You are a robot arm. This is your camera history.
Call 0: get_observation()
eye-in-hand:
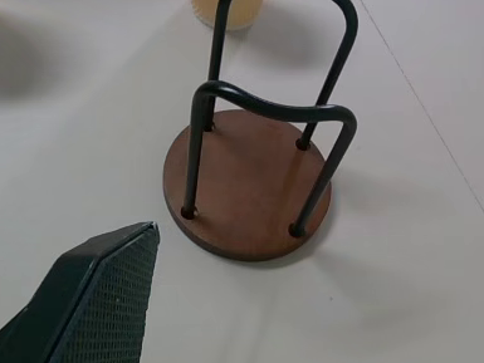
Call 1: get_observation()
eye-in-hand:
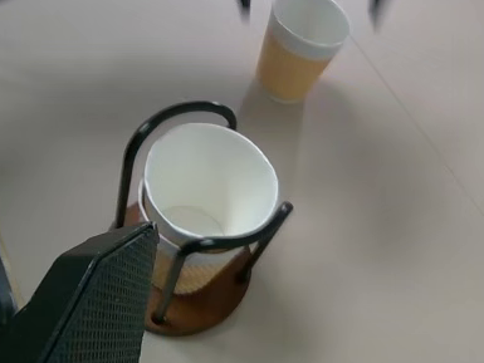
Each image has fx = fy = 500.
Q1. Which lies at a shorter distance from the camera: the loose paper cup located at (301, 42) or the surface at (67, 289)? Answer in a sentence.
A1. Comparing the loose paper cup located at (301, 42) with the surface at (67, 289), the nearer to the camera is the surface at (67, 289).

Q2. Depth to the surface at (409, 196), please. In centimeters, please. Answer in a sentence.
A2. The surface at (409, 196) appears at a camera distance of 46.3 cm.

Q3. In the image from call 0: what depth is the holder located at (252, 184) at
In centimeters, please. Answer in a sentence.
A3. The distance between the lens and the holder located at (252, 184) is 31.0 cm.

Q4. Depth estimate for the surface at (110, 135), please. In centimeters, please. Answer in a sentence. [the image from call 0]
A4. The scene depth at the surface at (110, 135) is 31.7 cm.

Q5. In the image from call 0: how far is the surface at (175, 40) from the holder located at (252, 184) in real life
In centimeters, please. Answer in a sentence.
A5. Taking depth into account, the holder located at (252, 184) and the surface at (175, 40) are 13.2 cm apart.

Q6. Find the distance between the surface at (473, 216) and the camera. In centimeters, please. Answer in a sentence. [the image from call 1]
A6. The scene depth at the surface at (473, 216) is 47.6 cm.

